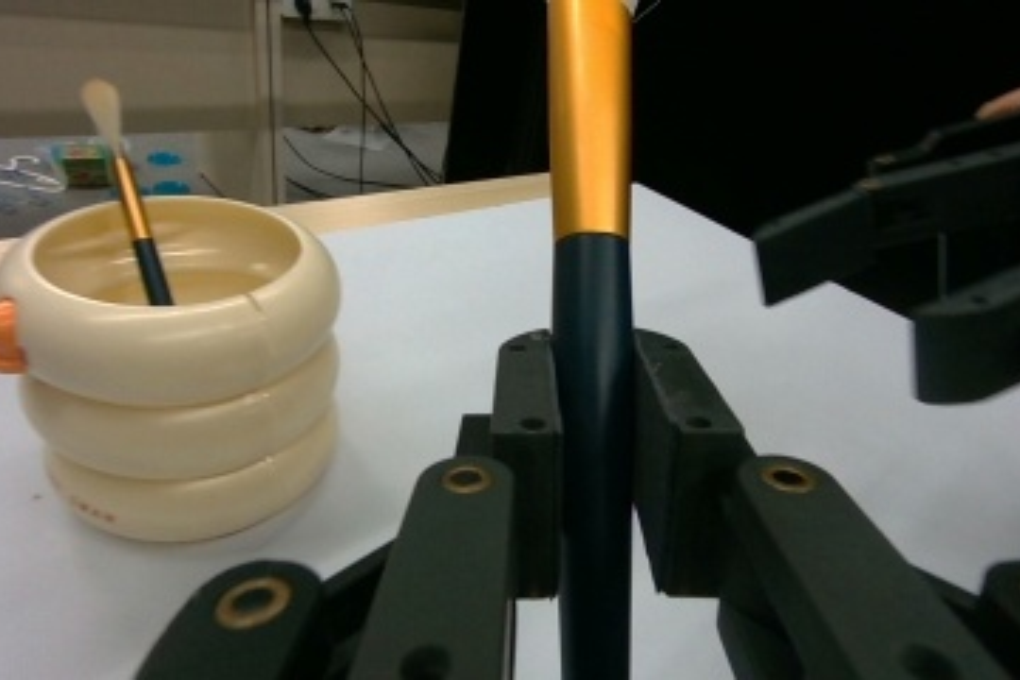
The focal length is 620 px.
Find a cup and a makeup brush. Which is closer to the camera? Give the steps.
Cup: pixel (177, 395), depth ≈ 18.1 cm
Makeup brush: pixel (103, 100), depth ≈ 21.1 cm
Comparison: 18.1 < 21.1
Closer: cup
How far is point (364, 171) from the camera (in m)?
2.014
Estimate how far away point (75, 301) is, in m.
0.170
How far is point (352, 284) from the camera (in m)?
0.393
